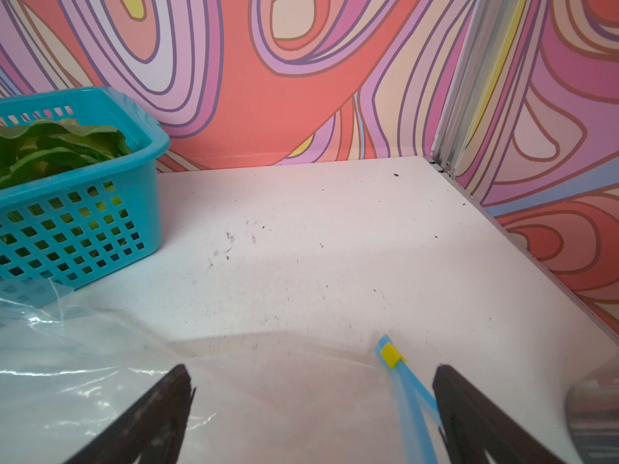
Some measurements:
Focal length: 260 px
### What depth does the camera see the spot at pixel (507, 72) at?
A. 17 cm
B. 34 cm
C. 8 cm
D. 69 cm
B. 34 cm

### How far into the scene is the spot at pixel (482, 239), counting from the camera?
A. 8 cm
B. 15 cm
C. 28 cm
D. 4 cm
C. 28 cm

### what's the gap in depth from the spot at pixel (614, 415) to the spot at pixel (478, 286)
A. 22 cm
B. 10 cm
B. 10 cm

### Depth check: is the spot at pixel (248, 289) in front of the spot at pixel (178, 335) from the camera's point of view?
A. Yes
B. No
B. No

